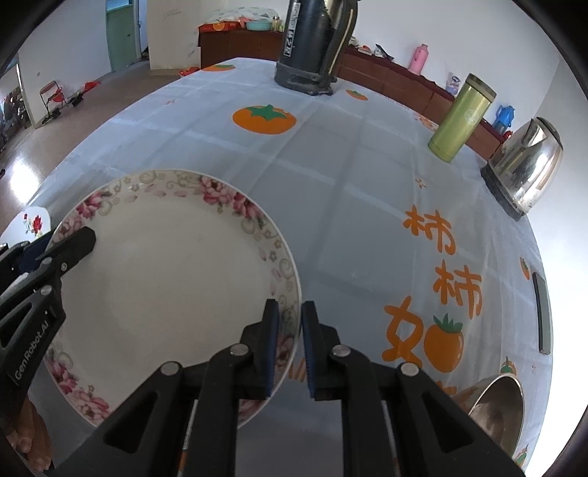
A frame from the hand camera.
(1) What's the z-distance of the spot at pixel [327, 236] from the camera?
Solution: 18.8 centimetres.
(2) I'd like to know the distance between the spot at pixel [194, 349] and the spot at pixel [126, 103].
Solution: 317.8 centimetres.
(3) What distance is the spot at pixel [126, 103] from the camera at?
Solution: 178.5 centimetres.
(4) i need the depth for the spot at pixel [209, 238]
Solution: 14.7 centimetres.
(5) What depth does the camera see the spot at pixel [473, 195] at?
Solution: 28.6 centimetres.
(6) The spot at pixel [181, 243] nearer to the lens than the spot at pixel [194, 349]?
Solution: No.
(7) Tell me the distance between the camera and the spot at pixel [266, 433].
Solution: 10.8 centimetres.
